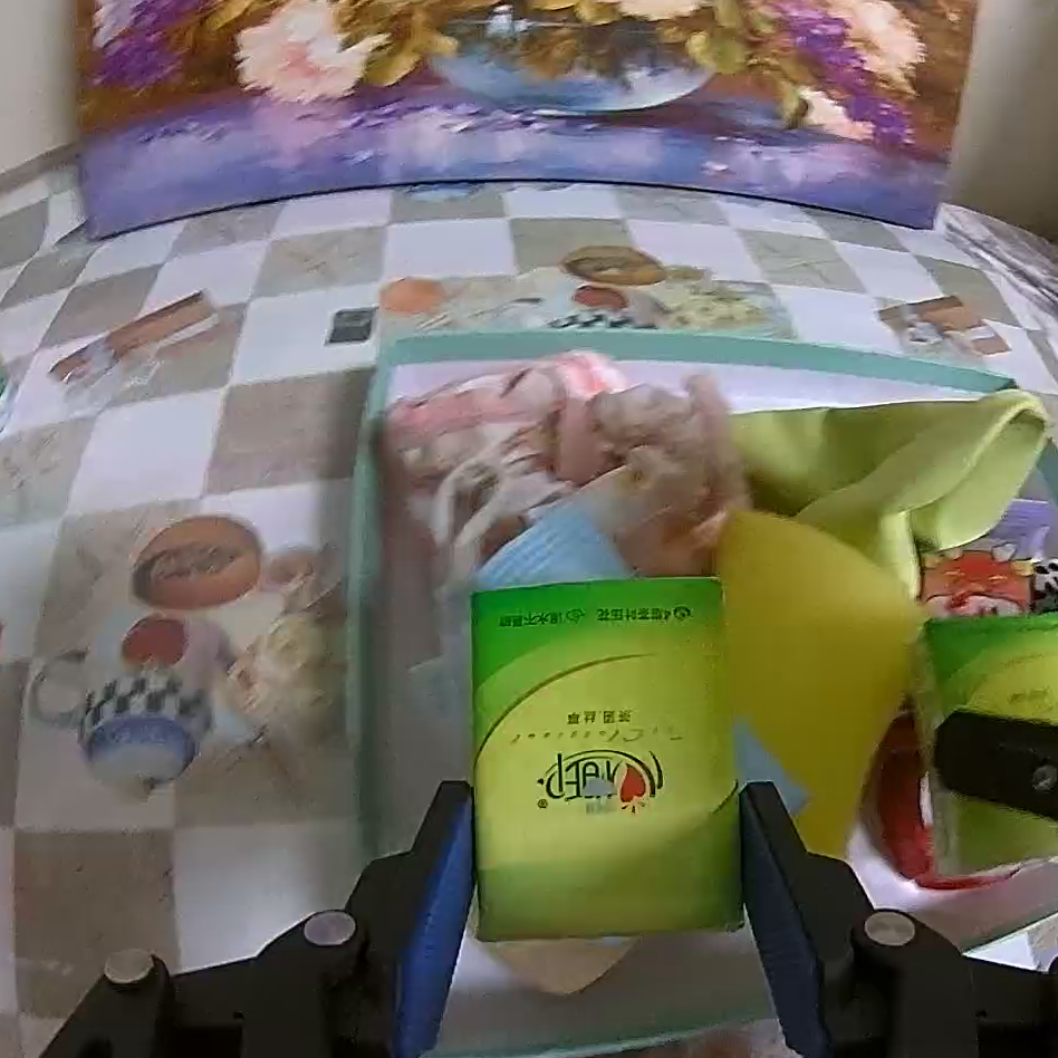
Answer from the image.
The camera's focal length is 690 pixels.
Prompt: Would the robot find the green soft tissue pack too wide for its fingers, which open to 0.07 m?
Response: no

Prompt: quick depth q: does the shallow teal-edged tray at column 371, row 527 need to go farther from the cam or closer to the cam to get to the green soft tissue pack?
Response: closer

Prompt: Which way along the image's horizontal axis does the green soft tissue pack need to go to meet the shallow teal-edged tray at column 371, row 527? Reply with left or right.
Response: left

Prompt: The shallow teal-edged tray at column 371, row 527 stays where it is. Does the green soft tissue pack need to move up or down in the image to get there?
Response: up

